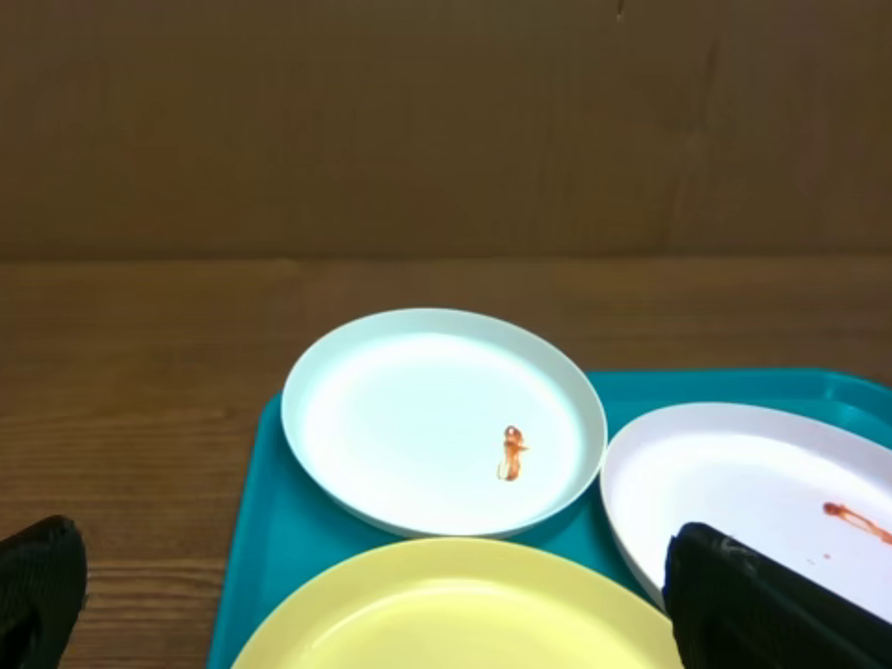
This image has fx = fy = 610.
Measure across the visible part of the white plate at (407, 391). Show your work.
Physical span ≈ 18.3 cm
Opposite edges: (283, 421), (604, 421)
Apparent span = 604 - 283 = 321 px
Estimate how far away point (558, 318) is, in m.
0.51
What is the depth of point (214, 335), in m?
0.48
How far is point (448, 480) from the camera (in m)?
0.33
